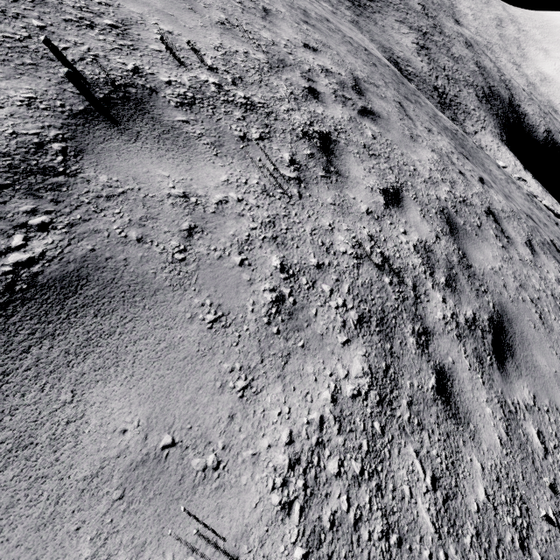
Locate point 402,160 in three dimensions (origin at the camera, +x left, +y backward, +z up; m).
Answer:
(-1.91, -4.38, 1.87)

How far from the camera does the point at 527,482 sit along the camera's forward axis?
200 cm

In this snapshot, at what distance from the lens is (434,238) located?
11.3ft

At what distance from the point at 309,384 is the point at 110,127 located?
6.59 feet

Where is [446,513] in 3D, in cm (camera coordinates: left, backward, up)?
(-93, -156, -130)

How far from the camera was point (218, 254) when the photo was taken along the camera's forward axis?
1.71 metres

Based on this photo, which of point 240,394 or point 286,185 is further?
point 286,185

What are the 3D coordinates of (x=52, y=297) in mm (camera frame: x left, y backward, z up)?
(949, -1170, -71)

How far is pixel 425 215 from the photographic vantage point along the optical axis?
3678mm

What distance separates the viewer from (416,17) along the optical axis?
69.8m

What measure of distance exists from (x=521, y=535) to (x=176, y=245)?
108 inches

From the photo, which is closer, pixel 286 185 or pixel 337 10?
pixel 286 185

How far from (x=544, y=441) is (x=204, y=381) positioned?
2935 millimetres

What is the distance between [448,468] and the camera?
1.73 m

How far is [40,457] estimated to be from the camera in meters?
0.93

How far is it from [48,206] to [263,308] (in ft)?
3.89

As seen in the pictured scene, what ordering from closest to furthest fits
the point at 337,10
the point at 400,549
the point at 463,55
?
the point at 400,549
the point at 337,10
the point at 463,55

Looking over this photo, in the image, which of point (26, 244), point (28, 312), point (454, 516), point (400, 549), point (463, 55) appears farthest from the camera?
point (463, 55)

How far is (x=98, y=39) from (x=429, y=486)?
3.83 meters

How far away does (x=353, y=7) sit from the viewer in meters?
46.6

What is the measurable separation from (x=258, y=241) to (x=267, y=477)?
134cm

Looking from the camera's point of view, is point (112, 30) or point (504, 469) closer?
point (504, 469)

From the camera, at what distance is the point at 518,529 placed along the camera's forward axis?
1744 millimetres
